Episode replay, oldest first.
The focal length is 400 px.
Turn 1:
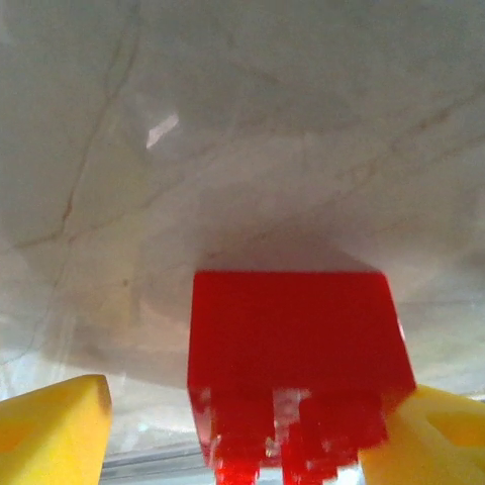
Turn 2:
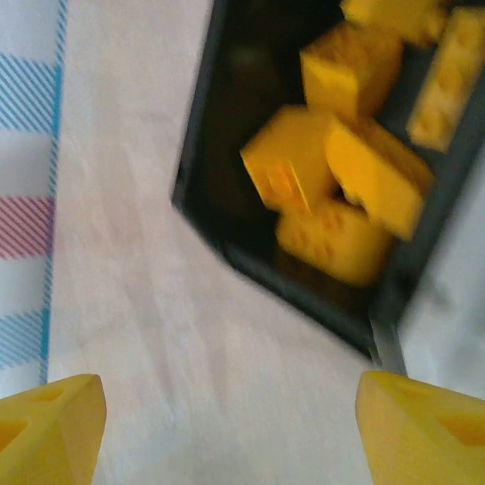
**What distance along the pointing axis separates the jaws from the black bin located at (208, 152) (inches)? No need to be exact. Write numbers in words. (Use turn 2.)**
Five inches

